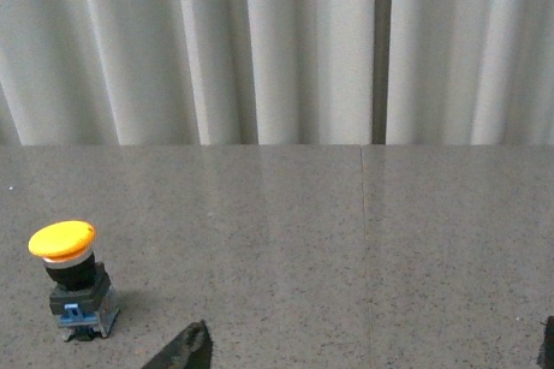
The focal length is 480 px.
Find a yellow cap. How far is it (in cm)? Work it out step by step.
Pixel: (65, 239)
Edge pixels: (29, 240), (91, 240)
Size in pixels = 91 − 29 = 62 px
Real size ≈ 3.7 cm
Depth = focal length × real size ÷ size in pixels = 480 × 3.7 ÷ 62 = 28.6 cm
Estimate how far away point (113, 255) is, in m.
0.418
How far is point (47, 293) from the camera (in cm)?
37.2
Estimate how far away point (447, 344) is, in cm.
32.1
